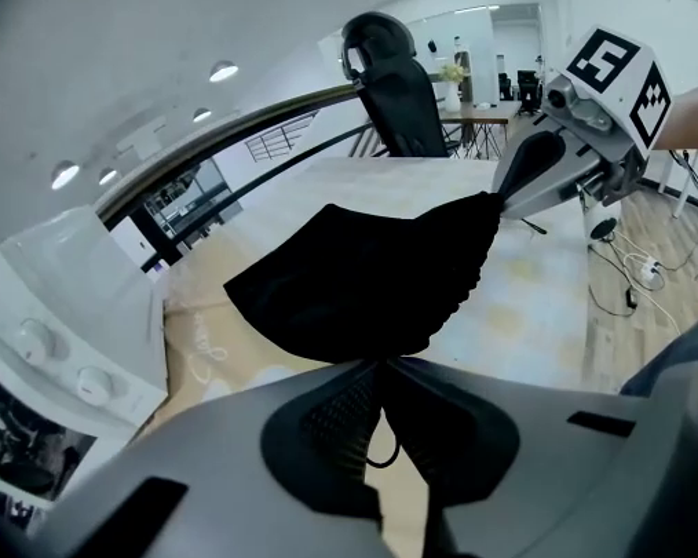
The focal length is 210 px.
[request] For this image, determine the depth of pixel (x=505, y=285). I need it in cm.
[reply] 17 cm
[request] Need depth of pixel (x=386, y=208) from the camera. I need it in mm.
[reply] 343 mm
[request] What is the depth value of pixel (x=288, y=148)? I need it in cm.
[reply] 484 cm
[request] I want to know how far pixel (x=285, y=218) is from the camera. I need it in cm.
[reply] 45 cm
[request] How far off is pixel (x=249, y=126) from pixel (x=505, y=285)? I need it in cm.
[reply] 86 cm
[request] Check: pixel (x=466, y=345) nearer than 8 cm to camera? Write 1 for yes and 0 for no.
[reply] 0
